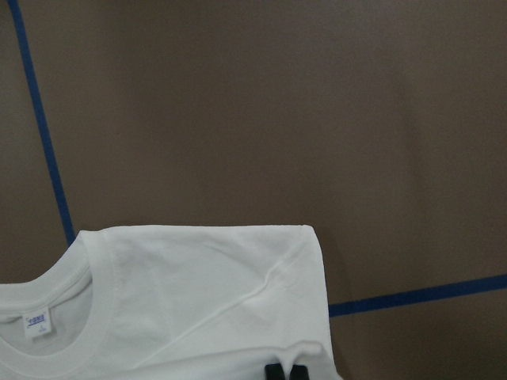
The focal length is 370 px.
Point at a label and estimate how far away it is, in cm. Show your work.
Position in the image: (36, 321)
Edges: (33, 311), (40, 335)
Size in the image = √((40 - 33)² + (335 - 311)²) = 25 px
Physical size ≈ 2.3 cm
Depth = focal length × physical size / size in the image = 370 × 2.3 / 25 = 34.0 cm
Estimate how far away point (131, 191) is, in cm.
32.2
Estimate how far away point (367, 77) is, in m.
0.28
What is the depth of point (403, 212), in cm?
27.4
